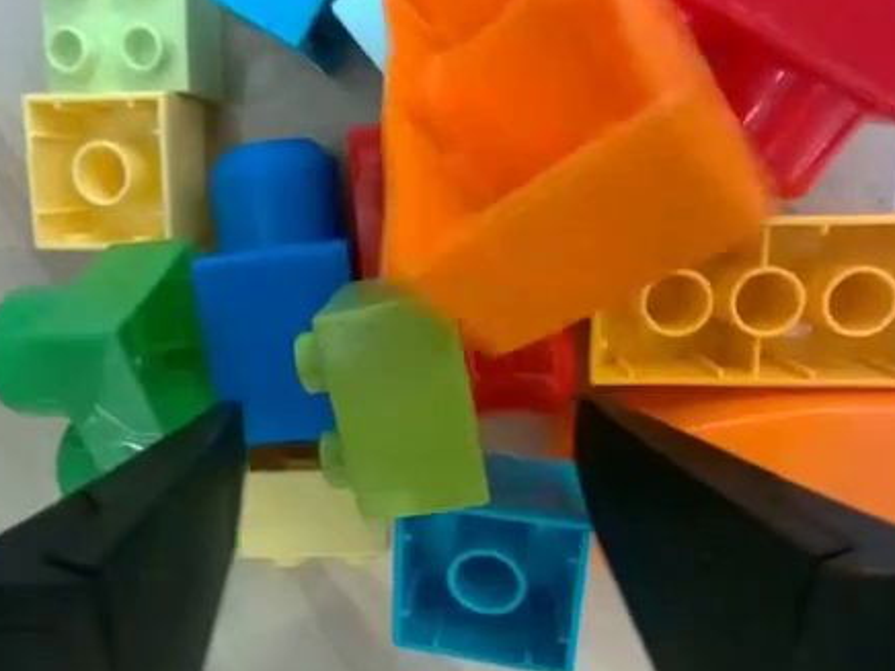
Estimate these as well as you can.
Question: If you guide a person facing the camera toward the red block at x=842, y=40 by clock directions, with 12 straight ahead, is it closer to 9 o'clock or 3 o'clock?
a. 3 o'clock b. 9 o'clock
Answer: b. 9 o'clock

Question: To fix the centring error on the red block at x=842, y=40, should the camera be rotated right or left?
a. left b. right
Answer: b. right

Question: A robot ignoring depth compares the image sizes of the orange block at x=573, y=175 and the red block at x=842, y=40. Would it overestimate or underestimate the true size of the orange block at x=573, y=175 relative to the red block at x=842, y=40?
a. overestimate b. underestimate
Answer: a. overestimate

